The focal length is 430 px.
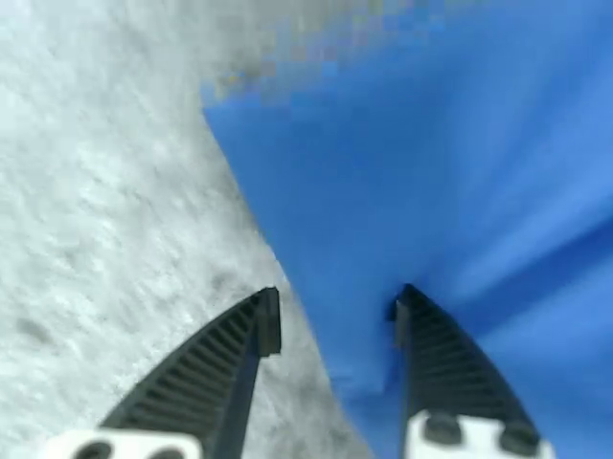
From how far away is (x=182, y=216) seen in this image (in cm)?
13.6

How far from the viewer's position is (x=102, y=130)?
0.127 m

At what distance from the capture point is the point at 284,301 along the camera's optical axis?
146mm

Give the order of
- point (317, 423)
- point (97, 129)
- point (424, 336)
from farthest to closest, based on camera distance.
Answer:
point (317, 423)
point (97, 129)
point (424, 336)

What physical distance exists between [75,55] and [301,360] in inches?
4.65

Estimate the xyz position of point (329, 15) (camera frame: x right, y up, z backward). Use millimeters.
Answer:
(6, 58, -117)

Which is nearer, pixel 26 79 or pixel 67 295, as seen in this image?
pixel 26 79

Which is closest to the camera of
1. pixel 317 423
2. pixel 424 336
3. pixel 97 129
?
pixel 424 336

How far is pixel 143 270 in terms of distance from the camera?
0.467 ft

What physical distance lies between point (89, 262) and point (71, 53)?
63mm

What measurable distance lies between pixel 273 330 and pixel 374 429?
5.5 centimetres

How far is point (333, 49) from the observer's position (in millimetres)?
120

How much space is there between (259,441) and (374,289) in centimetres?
7.9

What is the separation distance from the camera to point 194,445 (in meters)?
0.073

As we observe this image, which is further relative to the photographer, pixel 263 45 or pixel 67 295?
pixel 67 295

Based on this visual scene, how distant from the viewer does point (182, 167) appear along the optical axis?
0.131 meters

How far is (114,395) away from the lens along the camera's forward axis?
0.516 feet

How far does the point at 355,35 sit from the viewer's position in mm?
119

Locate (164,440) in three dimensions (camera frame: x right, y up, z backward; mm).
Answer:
(-24, -36, -74)

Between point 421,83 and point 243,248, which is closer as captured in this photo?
point 421,83

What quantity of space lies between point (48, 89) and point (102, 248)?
4.9 centimetres

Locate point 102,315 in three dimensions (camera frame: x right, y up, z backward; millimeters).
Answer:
(-68, -29, -147)

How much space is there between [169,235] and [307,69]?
0.067 m
